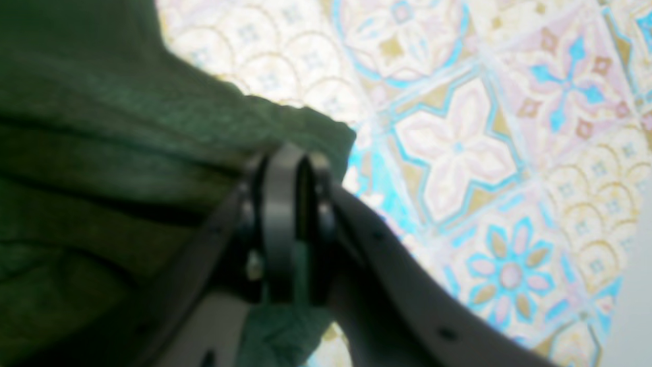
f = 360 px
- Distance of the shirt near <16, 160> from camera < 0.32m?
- Yep
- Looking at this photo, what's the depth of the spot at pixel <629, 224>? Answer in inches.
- It's roughly 11.0in from the lens.
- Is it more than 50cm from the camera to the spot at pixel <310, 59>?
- Nope
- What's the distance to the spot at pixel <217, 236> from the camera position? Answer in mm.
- 81mm, roughly.
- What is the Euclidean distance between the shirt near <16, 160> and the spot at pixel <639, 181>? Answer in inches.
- Close to 15.3in.
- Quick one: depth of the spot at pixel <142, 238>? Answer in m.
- The spot at pixel <142, 238> sits about 0.162m away.
